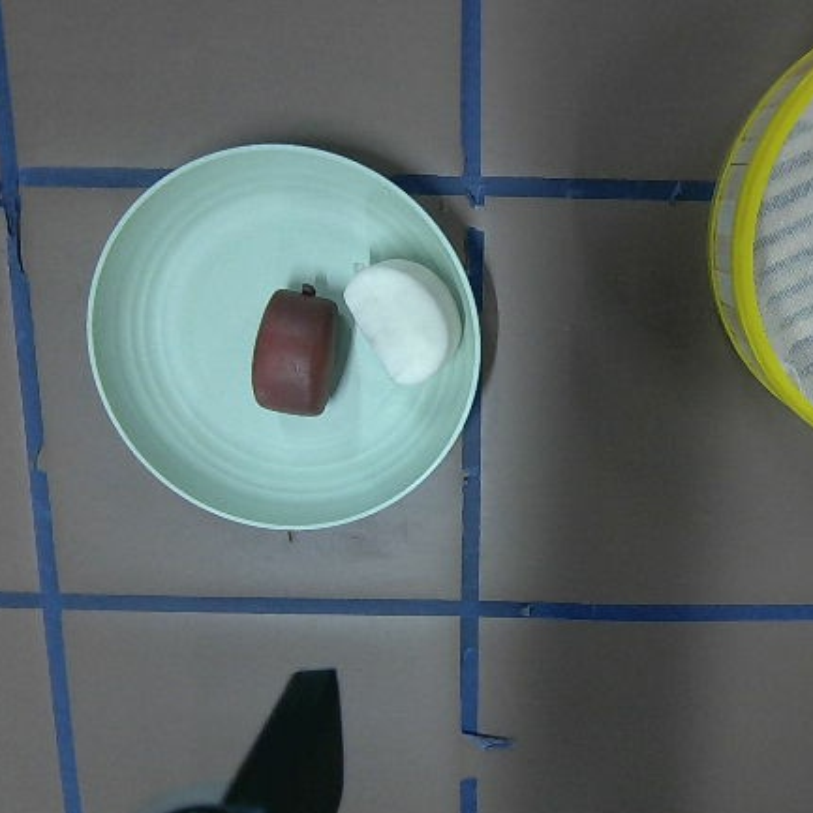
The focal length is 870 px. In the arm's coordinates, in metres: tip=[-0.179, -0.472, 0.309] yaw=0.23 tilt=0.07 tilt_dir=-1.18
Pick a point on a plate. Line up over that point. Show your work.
Plate: pixel (246, 224)
Spot straight below the gripper: (553, 381)
Error right in the image ≈ -0.157 m
Error up in the image ≈ 0.087 m
Image right, in the arm's axes = (cos(yaw), sin(yaw)) = (cos(0.23), sin(0.23)) = (0.974, 0.228)
Image up, in the arm's axes = (-sin(yaw), cos(yaw)) = (-0.228, 0.974)
Move = error right × image right + error up × image up = -0.157 × (0.974, 0.228) + 0.087 × (-0.228, 0.974) = (-0.173, 0.049) m
New position = tip + move = (-0.179, -0.472) + (-0.173, 0.049) = (-0.352, -0.423) m
Distance to move = √((-0.173)² + 0.049²) = 0.180 m
Already lined up (within 0.02 m)? 0.180 ≥ 0.02, so no
